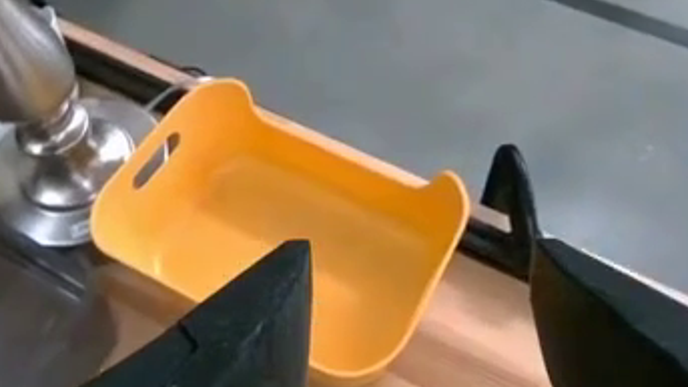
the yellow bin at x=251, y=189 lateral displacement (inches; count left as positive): 3.9
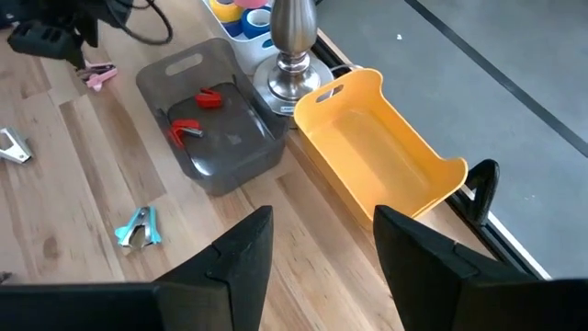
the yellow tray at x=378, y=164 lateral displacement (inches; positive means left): -4.1
